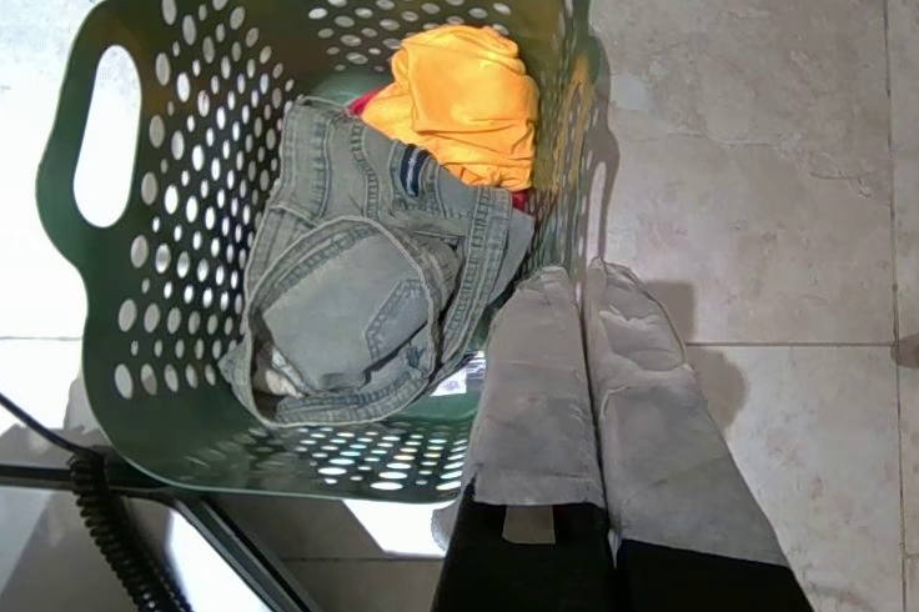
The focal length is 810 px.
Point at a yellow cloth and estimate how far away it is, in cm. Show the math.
Position in the image: (455, 105)
Opposite edges: (438, 160), (509, 40)
Size in pixels = sqrt((509 - 438)^2 + (160 - 40)^2) = 139 px
Actual size ≈ 11.1 cm
Distance from the camera = focal length * actual size / size in pixels = 810 * 11.1 / 139 = 64.7 cm
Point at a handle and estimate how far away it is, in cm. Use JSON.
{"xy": [66, 227], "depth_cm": 42.2}
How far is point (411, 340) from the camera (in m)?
0.662
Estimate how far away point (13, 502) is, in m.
0.490
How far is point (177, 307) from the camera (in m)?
0.542
